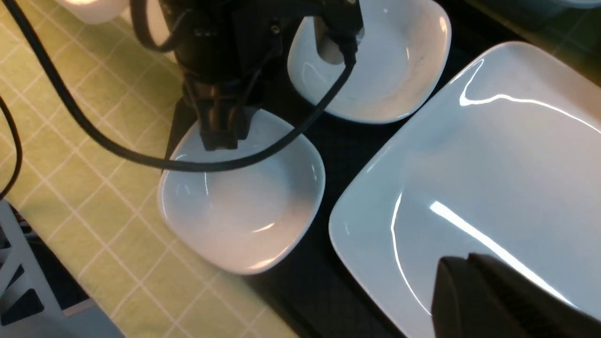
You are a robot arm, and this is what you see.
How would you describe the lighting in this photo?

Dim, with bright reflections

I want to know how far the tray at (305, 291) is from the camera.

Around 34.2 cm

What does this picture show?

Shiny white dishes sit on a dark surface and a yellowish cloth with a pale grid pattern, with black robotic equipment and a cable above them.

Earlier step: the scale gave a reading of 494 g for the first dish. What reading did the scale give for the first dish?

494 g

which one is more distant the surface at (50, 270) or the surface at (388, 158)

The surface at (50, 270)

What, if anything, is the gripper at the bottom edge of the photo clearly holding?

It isn't clearly holding anything.

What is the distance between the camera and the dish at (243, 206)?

Around 36.5 cm

